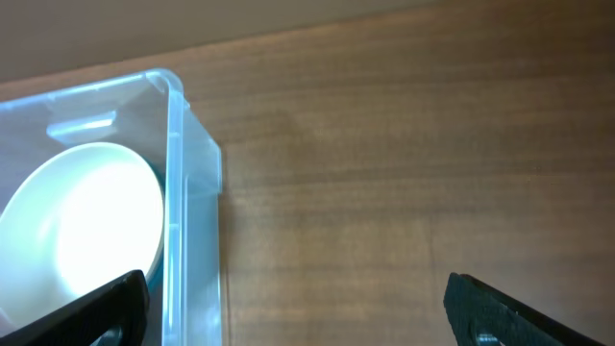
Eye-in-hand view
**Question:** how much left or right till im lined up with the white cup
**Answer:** 0.271 m left.

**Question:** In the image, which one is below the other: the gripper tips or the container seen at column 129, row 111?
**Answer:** In the image, the gripper tips are below the container seen at column 129, row 111.

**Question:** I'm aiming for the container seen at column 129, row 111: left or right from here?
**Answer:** My answer: left.

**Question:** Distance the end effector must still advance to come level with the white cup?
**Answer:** Estimated 0.244 m.

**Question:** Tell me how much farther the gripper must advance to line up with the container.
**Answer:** 0.244 m forward.

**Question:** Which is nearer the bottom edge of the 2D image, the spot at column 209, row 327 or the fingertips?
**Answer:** The spot at column 209, row 327 is nearer the bottom of the 2D image than the fingertips.

